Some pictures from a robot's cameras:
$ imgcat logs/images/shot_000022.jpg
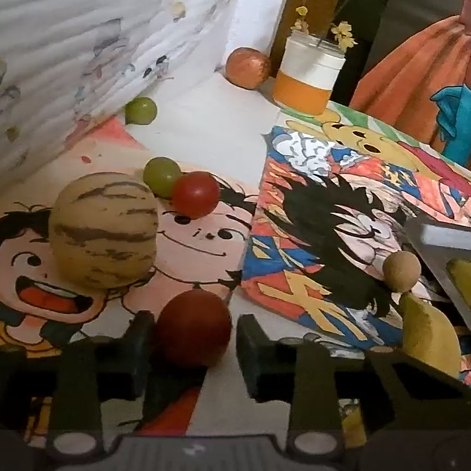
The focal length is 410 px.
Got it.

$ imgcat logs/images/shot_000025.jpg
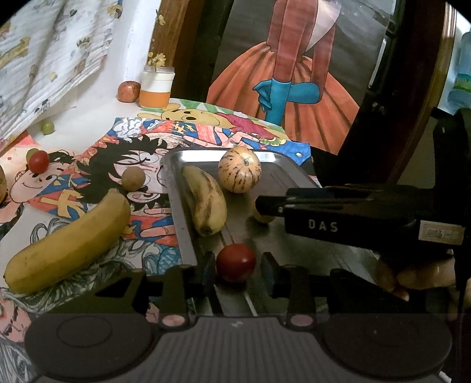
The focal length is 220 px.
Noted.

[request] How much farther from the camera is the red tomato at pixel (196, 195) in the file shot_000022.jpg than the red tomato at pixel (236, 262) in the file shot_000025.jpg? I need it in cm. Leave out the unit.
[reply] 9.7
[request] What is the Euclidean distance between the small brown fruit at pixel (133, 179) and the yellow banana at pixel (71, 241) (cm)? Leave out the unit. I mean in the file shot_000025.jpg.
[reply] 10.8
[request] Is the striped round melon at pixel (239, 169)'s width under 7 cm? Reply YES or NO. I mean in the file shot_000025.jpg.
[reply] YES
